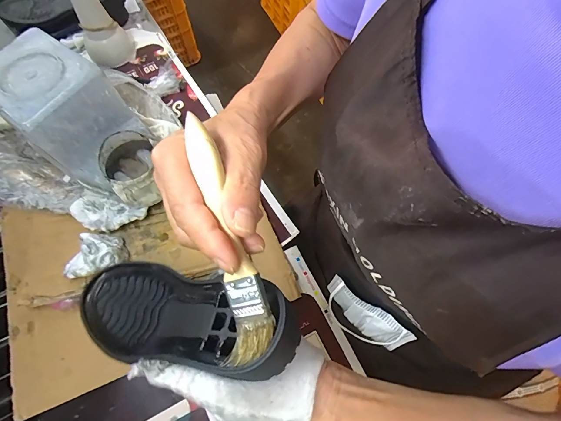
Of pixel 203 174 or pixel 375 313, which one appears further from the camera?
pixel 375 313

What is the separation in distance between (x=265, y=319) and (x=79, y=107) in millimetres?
304

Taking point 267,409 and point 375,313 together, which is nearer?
point 267,409

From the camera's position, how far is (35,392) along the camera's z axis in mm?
329

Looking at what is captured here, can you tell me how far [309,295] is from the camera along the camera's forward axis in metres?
0.373

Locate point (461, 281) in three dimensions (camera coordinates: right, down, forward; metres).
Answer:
(0.099, 0.039, 0.172)

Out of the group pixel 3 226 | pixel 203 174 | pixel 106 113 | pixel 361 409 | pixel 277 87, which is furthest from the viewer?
pixel 3 226

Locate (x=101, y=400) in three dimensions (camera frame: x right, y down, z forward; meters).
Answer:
(-0.191, 0.203, 0.338)

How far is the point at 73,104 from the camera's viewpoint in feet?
1.055

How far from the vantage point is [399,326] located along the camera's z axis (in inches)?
11.69

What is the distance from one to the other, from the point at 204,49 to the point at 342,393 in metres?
1.603

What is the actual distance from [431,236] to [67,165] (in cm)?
37.3

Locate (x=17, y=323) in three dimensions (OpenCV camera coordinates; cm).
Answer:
(-30.1, 13.0, 36.1)

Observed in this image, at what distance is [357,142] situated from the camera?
0.201m

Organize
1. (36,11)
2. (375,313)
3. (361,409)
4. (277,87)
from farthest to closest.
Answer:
(36,11)
(375,313)
(277,87)
(361,409)

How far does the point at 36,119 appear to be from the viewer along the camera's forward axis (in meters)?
0.299

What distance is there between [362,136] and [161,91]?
37.4cm

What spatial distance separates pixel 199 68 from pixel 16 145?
1.165 meters

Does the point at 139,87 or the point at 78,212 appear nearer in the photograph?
the point at 78,212

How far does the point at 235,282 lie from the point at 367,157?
10.6cm

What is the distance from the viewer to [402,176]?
0.533 feet

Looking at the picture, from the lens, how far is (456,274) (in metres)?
0.173

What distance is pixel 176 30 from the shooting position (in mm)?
1345
